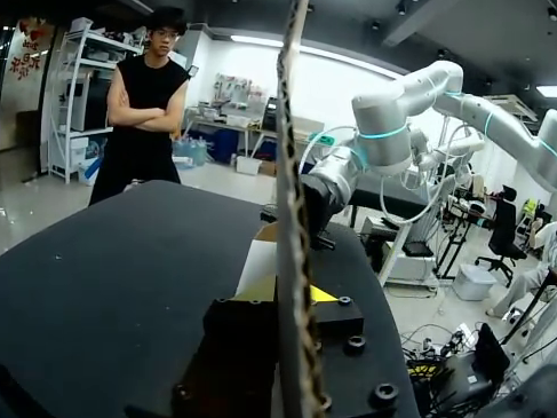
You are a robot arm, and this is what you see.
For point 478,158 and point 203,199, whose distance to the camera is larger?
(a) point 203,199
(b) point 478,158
b
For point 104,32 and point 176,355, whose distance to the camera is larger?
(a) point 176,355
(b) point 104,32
b
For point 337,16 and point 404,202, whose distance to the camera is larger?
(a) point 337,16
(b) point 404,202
a
